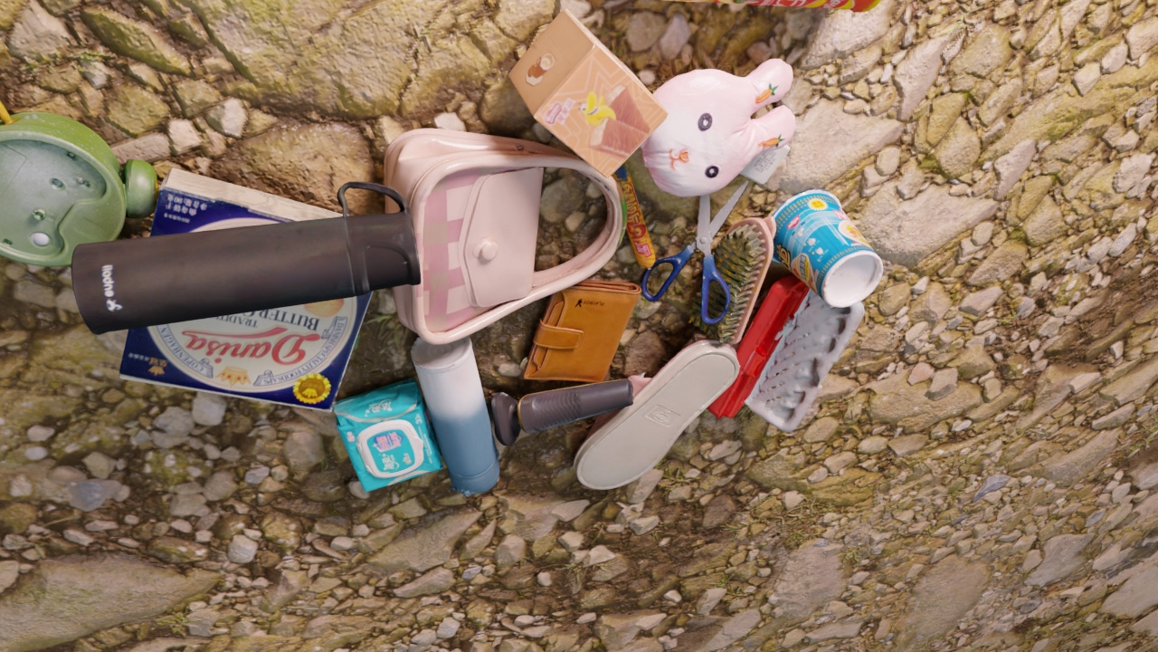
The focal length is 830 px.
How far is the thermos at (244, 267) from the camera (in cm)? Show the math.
Edge pixels: (74, 298), (413, 227)
Physical size across the view ≈ 26.9 cm
Apparent size = √((413 − 74)² + (298 − 227)²) = 346 px
Depth = focal length × physical size / apparent size = 830 × 26.9 / 346 = 64.5 cm
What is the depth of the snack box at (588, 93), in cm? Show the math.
Edge pixels: (531, 43), (639, 147)
Physical size across the view ≈ 12.9 cm
Apparent size = √((639 − 531)² + (147 − 43)²) = 150 px
Depth = focal length × physical size / apparent size = 830 × 12.9 / 150 = 71.4 cm
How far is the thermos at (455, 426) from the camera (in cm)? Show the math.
Edge pixels: (440, 344), (477, 493)
Physical size across the view ≈ 17.1 cm
Apparent size = √((477 − 440)² + (493 − 344)²) = 154 px
Depth = focal length × physical size / apparent size = 830 × 17.1 / 154 = 92.2 cm
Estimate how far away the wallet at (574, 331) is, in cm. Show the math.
Edge pixels: (523, 378), (638, 286)
Physical size across the view ≈ 16.2 cm
Apparent size = √((638 − 523)² + (378 − 286)²) = 147 px
Depth = focal length × physical size / apparent size = 830 × 16.2 / 147 = 91.5 cm
